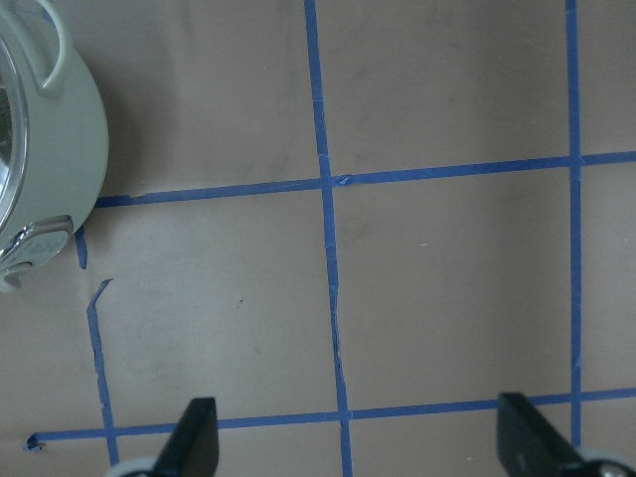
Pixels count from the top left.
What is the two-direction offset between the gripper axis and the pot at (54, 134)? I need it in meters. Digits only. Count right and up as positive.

-0.208, 0.116

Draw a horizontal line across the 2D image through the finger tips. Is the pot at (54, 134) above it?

yes

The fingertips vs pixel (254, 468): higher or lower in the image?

higher

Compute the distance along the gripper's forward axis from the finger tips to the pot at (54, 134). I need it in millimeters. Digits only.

187

